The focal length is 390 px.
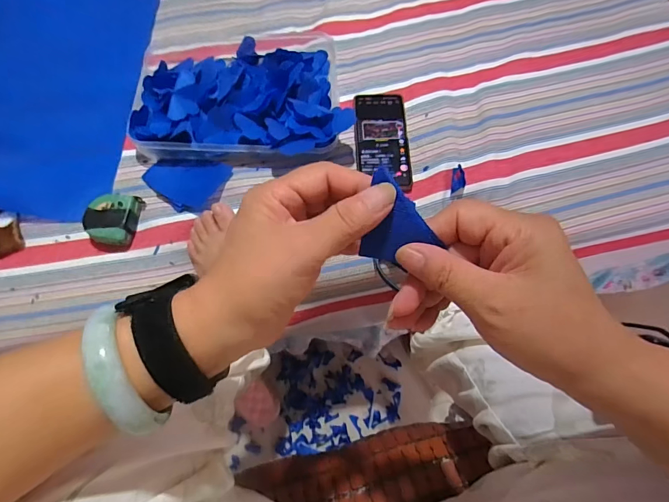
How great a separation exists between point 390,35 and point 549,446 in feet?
2.030

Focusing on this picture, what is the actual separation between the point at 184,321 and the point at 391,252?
116 mm

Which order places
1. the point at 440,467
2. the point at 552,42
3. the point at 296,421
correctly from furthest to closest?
1. the point at 296,421
2. the point at 552,42
3. the point at 440,467

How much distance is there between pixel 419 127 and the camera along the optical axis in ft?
1.914

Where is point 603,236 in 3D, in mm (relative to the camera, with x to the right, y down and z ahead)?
(368, -20, 551)

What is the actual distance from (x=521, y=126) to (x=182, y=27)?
1.899 feet

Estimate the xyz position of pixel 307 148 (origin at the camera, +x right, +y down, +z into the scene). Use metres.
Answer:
(-0.037, -0.135, 0.510)

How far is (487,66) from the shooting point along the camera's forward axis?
62.0 cm

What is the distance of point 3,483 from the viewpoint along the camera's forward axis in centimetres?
16.0

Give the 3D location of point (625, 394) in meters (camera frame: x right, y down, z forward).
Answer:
(0.130, 0.064, 0.180)

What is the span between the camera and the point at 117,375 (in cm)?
17.3

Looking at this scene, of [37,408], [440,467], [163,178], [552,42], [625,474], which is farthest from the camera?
[552,42]

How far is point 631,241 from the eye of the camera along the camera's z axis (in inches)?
22.27

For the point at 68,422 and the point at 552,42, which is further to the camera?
the point at 552,42

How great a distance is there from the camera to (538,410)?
0.324 m

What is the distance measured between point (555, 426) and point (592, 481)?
0.134ft

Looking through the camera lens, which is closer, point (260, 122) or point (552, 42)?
point (260, 122)

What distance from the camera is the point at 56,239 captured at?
1.710ft

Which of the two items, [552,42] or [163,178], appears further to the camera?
[552,42]

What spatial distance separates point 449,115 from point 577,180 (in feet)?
0.651

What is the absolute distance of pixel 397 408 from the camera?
2.928 feet

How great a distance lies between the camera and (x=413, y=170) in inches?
22.33

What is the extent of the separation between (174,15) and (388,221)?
26.50 inches
